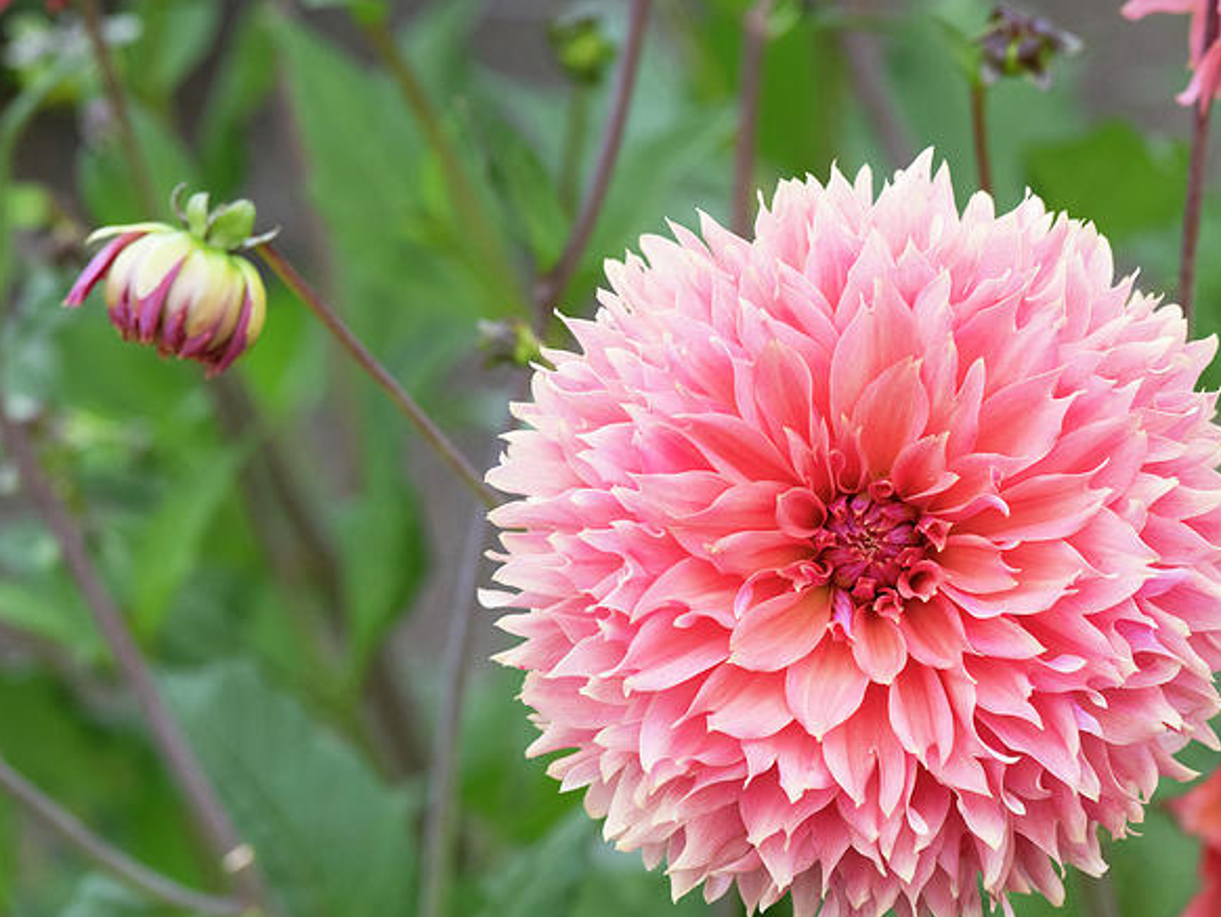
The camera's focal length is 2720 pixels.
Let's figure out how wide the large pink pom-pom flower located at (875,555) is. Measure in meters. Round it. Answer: 0.14 m
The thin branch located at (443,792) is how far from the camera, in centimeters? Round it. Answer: 60 cm
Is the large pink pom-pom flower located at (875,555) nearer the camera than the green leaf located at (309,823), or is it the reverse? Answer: the large pink pom-pom flower
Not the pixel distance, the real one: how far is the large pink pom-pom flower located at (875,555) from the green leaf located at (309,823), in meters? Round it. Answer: 0.23 m
